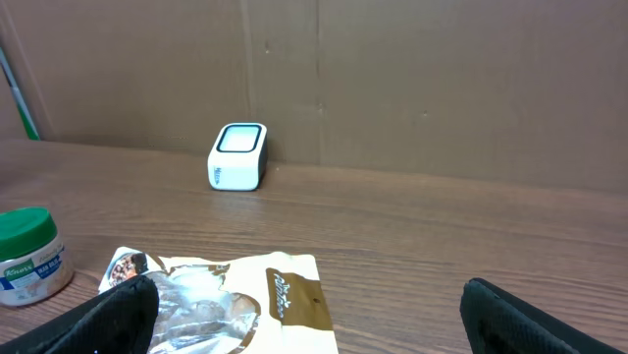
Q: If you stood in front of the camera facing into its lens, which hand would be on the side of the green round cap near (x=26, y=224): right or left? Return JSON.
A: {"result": "right"}
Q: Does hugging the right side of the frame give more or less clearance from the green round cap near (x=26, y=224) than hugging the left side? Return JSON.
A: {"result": "more"}
